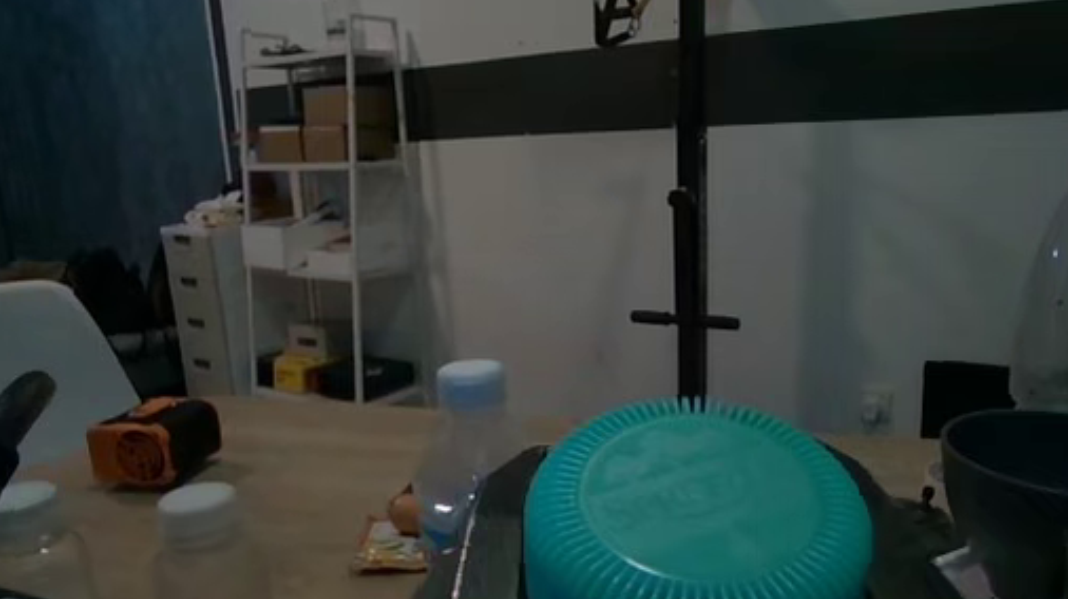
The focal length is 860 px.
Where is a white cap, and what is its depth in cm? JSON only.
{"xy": [197, 515], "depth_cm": 43.2}
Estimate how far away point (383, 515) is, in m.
0.70
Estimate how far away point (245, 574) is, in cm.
44.1
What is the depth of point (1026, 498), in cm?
32.0
